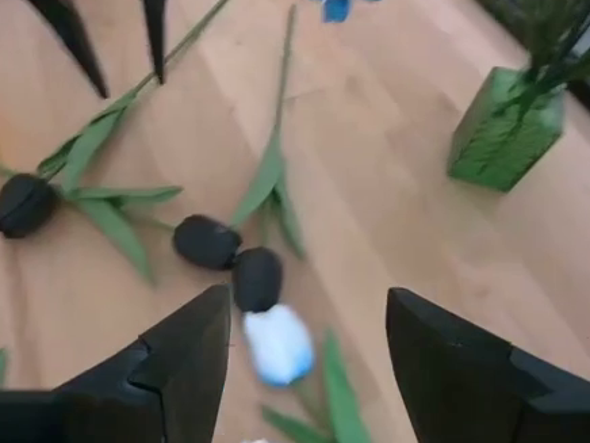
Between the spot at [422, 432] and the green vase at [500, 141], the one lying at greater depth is the green vase at [500, 141].
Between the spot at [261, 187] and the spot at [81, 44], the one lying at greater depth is the spot at [261, 187].
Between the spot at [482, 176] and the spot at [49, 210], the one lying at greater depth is the spot at [482, 176].
